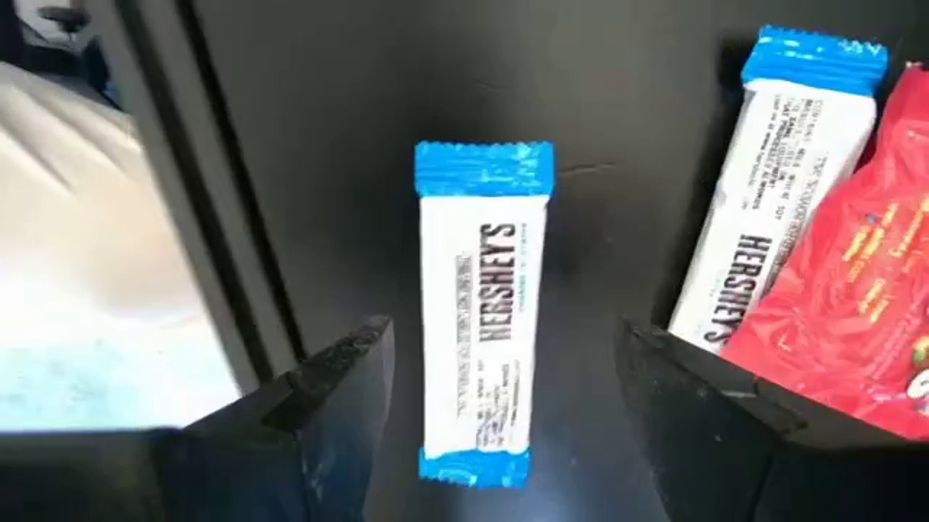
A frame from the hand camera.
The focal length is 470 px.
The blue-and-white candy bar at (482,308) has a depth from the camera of 11 centimetres.
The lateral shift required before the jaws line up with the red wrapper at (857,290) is 9 centimetres right.
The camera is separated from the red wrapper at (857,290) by 12 centimetres.
